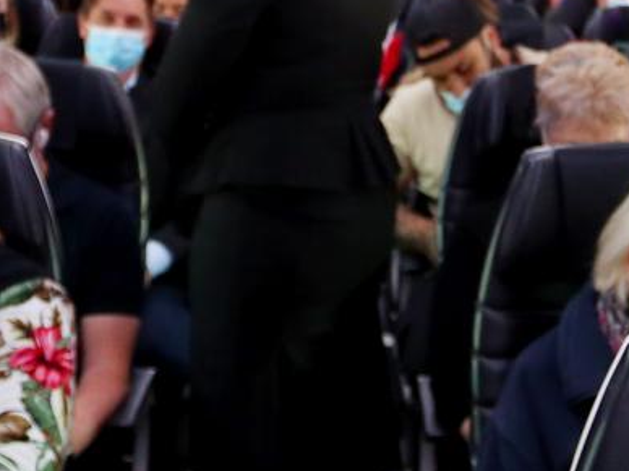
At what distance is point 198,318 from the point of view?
3.14 meters

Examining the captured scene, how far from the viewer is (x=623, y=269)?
231 centimetres

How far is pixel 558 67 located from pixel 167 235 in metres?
1.45

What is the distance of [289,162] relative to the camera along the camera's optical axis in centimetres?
297

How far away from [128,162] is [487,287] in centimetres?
120

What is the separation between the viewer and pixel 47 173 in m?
3.64

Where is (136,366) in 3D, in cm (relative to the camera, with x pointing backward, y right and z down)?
(-389, -54, 40)

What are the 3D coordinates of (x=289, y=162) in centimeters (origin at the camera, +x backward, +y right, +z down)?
(-297, -6, -17)

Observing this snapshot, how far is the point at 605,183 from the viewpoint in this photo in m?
2.86

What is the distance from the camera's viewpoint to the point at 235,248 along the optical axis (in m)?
3.04

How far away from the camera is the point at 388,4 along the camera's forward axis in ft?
10.2

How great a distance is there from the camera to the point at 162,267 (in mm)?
4210

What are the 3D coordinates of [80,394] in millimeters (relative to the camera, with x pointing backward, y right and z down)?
(-2994, -546, 369)

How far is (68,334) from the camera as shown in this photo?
91.9 inches
